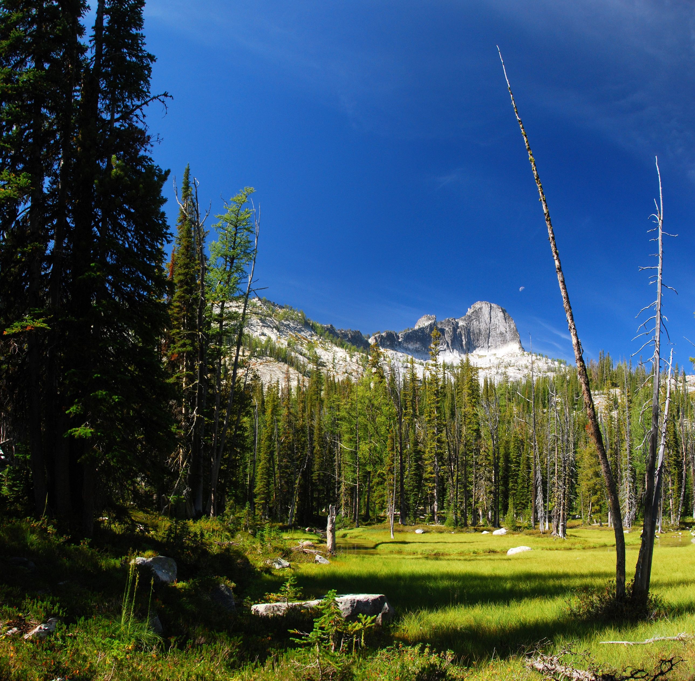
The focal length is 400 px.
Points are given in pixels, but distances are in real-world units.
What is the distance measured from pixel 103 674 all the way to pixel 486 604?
9265 mm

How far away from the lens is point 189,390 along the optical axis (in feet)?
69.4

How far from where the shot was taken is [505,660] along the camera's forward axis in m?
6.54

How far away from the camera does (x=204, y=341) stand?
20.6 m

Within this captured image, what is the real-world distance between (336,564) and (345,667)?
13.0 m

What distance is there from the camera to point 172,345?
69.9 ft

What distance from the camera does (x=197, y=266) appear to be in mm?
21828

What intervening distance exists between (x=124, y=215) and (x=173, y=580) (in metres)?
9.91

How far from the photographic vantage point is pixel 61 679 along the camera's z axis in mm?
4336

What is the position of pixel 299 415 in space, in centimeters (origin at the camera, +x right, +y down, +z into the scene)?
(-799, 1246, 6612)

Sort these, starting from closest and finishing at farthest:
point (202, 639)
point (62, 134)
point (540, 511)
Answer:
point (202, 639) → point (62, 134) → point (540, 511)

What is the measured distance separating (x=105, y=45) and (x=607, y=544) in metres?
41.0

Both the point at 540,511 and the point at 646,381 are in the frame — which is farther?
the point at 540,511

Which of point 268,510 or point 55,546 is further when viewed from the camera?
point 268,510

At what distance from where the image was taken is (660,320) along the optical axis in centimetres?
1026

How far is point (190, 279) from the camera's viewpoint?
22906 mm

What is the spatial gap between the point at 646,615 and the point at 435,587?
591 cm

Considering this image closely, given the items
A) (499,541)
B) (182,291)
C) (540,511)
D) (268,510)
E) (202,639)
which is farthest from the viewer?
(268,510)

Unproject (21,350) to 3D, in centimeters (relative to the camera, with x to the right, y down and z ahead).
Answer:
(-838, 26, 1027)

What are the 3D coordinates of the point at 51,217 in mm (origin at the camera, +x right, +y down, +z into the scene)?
(-7995, -3313, 10781)

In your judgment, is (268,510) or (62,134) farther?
(268,510)

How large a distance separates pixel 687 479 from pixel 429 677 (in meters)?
76.1

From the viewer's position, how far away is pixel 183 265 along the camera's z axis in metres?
22.9
